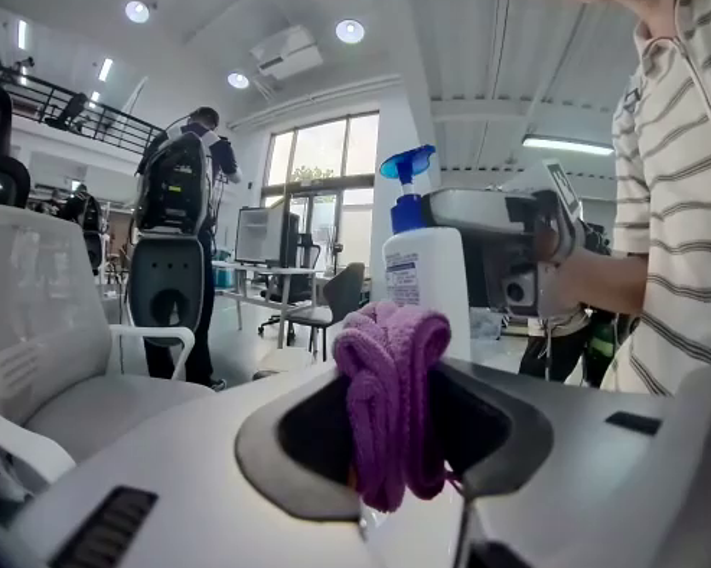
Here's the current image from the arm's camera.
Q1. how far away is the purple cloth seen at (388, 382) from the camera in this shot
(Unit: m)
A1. around 0.08 m

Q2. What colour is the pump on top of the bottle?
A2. Blue

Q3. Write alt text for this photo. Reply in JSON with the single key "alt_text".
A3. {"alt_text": "A gripper holds a folded cloth in front of a pump bottle, with people, chairs and desks in a bright, high-ceilinged room behind."}

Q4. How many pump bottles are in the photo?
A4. One

